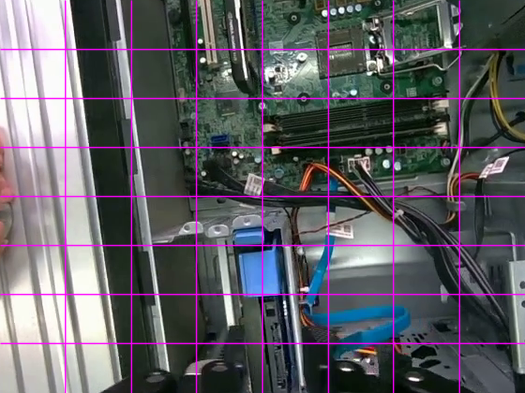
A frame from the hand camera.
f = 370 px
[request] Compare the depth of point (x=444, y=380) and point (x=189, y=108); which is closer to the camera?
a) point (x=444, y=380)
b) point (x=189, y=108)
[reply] a
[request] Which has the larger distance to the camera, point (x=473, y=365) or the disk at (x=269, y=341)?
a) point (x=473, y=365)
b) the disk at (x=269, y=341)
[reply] a
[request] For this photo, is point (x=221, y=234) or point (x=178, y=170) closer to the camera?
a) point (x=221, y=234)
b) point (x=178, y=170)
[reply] a
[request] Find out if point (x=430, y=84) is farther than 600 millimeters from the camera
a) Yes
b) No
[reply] b
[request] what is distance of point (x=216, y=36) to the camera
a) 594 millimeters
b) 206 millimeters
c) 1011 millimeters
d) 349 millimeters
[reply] d
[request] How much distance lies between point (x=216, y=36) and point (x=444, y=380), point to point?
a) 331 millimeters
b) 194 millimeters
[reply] a
